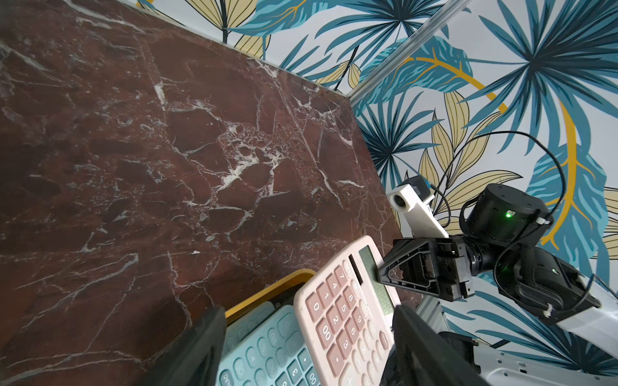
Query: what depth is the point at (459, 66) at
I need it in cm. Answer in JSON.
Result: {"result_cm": 65.3}
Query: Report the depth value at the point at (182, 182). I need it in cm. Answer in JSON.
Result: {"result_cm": 32.2}
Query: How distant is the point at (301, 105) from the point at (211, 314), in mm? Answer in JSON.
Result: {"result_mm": 593}
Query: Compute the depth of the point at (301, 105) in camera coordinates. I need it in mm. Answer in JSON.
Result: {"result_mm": 610}
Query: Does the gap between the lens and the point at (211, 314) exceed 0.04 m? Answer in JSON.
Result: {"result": true}
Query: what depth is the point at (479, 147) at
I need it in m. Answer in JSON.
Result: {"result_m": 0.628}
